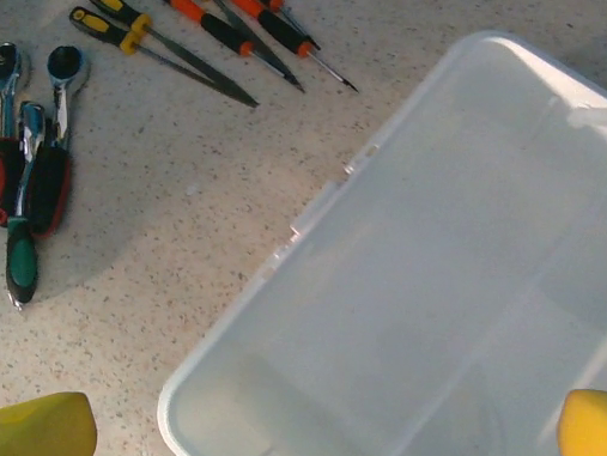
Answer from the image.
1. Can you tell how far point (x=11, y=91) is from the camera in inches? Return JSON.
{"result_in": 14.6}
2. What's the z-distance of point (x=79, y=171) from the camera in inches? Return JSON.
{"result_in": 13.8}
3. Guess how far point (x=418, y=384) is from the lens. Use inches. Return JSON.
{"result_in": 10.7}
